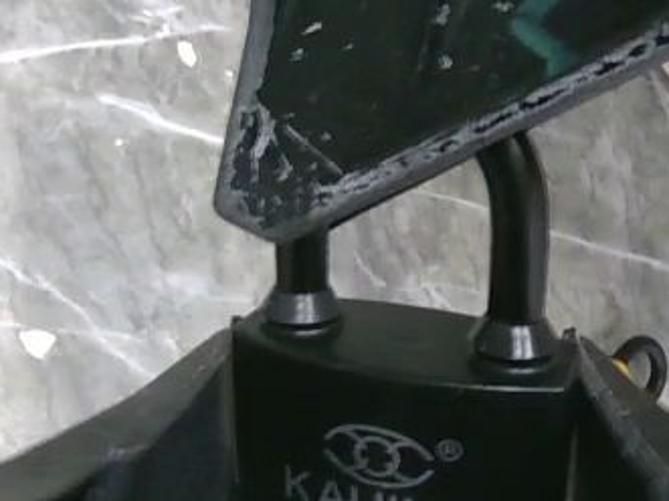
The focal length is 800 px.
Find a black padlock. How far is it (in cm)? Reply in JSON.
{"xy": [407, 431], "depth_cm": 11.1}
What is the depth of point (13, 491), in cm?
7.5
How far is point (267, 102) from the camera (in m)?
0.105
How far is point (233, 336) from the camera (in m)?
0.124
